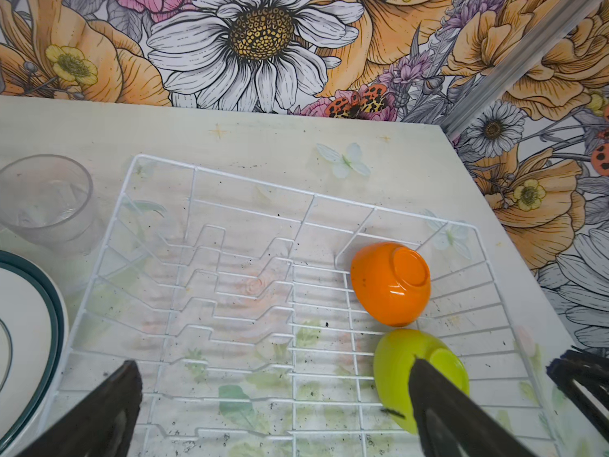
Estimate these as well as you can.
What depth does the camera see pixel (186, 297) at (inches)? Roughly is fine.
About 13 inches.
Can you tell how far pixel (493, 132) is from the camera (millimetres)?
About 713 millimetres from the camera.
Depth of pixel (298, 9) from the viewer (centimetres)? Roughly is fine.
Roughly 42 centimetres.
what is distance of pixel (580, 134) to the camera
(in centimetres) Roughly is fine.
I'd say 58 centimetres.
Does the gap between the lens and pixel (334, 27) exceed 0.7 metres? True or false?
False.
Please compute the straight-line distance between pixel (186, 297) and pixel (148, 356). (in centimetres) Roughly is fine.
They're about 7 centimetres apart.
